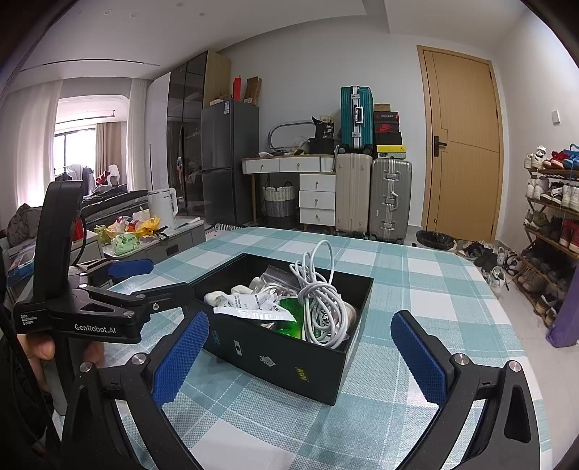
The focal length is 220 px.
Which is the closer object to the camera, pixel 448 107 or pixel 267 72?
pixel 448 107

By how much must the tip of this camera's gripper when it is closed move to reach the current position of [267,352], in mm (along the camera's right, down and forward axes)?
(-28, 47, 38)

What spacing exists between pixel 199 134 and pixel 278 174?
117.0 cm

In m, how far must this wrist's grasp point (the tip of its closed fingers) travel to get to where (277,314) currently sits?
0.056

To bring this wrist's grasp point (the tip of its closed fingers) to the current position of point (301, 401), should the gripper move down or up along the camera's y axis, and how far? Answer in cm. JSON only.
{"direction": "down", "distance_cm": 9.8}

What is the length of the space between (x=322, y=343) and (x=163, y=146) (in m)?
3.466

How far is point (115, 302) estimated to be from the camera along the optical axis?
0.110 m

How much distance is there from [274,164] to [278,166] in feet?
0.155

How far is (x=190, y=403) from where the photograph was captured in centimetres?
15.0

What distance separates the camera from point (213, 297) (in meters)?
0.226

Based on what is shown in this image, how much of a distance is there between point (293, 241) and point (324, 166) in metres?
1.505

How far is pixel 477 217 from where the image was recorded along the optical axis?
1.803m

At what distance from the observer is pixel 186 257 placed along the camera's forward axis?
18.56 inches

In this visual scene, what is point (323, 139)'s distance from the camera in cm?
181.0

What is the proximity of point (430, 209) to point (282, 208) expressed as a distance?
1.542 metres

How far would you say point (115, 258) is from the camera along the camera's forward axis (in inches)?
26.86

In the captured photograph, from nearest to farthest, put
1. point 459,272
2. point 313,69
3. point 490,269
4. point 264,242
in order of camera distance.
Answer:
1. point 459,272
2. point 264,242
3. point 490,269
4. point 313,69

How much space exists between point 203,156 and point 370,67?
2.137 metres

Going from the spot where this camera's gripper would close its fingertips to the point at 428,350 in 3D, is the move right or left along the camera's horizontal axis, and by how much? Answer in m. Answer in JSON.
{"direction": "right", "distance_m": 0.050}

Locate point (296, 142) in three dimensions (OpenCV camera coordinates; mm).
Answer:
(-48, -1177, 2211)

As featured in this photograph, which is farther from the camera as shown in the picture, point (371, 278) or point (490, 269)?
point (490, 269)

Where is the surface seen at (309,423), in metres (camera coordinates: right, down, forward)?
(0.007, 0.144, 0.144)

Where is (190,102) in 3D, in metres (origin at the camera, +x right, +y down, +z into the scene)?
(-1.426, -1.919, 2.128)

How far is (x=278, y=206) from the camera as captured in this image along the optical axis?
2.148 m

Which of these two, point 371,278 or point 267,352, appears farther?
point 371,278

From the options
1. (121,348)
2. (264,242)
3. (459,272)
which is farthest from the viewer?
(264,242)

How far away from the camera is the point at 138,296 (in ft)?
0.401
